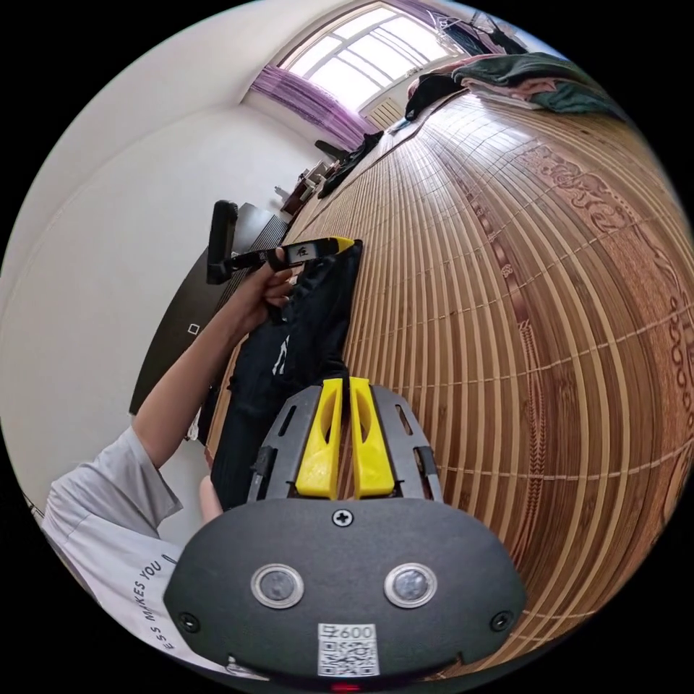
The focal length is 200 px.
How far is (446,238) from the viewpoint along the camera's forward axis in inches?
7.95

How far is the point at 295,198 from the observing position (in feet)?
6.495

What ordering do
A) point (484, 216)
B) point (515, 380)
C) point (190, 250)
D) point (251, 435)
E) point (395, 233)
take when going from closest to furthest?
point (515, 380) < point (484, 216) < point (395, 233) < point (251, 435) < point (190, 250)

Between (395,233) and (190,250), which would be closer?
(395,233)

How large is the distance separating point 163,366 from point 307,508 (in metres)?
1.853

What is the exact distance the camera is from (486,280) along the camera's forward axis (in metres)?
0.149

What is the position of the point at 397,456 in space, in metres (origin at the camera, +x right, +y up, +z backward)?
(0.018, -0.035, -0.066)

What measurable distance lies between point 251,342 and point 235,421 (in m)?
0.331

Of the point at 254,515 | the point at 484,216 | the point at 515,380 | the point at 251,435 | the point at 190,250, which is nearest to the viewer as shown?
the point at 254,515

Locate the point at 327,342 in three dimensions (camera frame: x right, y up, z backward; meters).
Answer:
(-0.029, 0.023, -0.304)

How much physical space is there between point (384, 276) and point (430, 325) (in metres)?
0.123

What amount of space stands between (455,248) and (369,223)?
25.6 centimetres

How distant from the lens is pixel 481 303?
149 mm

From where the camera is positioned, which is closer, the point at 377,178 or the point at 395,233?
the point at 395,233

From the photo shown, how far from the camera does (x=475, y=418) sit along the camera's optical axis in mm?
123

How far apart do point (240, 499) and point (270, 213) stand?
2647 mm

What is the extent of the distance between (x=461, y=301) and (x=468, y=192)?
0.559 feet

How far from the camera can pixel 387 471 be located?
61mm

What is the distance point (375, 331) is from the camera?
24.4 cm

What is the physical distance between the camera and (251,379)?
22.03 inches

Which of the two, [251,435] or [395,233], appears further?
[251,435]

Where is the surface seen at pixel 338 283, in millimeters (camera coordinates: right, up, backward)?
(-15, 131, -347)

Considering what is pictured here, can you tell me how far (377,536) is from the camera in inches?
1.47
